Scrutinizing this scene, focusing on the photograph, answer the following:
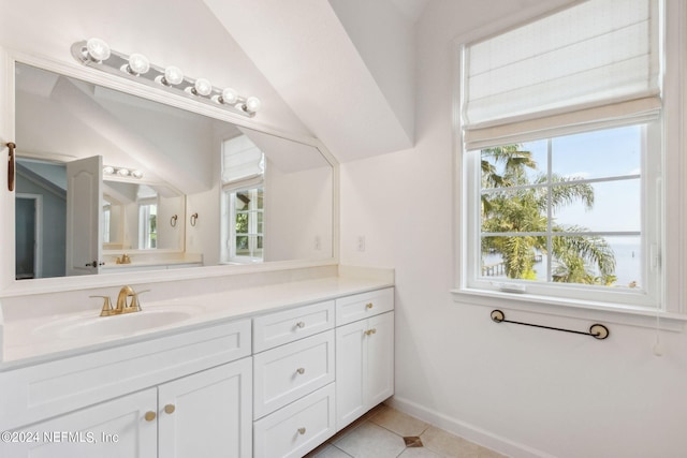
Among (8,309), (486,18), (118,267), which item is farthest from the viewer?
(486,18)

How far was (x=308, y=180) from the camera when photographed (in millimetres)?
2338

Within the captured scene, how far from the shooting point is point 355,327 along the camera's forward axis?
1.88 meters

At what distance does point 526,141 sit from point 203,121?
1.71 m

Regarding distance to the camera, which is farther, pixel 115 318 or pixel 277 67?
pixel 277 67

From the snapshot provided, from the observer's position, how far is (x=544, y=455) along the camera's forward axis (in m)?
1.61

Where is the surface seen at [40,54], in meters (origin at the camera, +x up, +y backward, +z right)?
(0.67, -1.26, -1.15)

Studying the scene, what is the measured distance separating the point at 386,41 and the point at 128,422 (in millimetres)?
2074

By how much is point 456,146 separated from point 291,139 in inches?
41.1

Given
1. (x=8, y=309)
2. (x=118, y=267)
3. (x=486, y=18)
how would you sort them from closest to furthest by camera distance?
(x=8, y=309) → (x=118, y=267) → (x=486, y=18)

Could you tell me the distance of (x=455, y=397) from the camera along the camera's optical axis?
191 centimetres

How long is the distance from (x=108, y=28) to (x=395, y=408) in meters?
2.55

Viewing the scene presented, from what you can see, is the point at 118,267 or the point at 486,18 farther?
the point at 486,18

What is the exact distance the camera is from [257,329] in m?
1.39

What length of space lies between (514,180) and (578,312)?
28.5 inches

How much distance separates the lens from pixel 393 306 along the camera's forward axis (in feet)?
7.09

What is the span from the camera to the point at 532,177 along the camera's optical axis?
176 cm

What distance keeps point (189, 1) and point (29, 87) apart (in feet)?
2.85

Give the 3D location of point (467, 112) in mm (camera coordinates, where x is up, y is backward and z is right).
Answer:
(666, -1888, 706)

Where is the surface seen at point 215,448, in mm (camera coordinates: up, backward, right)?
(-827, -1247, -482)

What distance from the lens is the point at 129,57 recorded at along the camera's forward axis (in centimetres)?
146

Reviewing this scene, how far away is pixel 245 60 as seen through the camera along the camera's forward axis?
6.33ft
